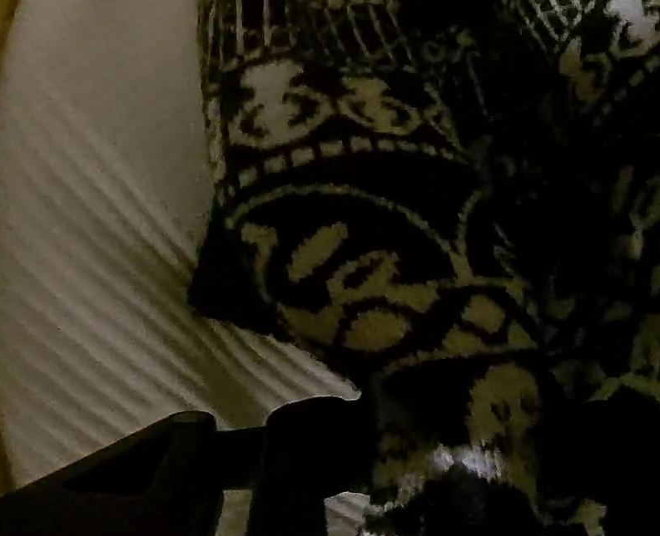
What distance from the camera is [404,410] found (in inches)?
3.27

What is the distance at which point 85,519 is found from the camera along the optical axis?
0.231 feet

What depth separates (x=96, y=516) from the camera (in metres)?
0.071

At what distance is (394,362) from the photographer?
8.7 centimetres

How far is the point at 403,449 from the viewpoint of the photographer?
81 mm
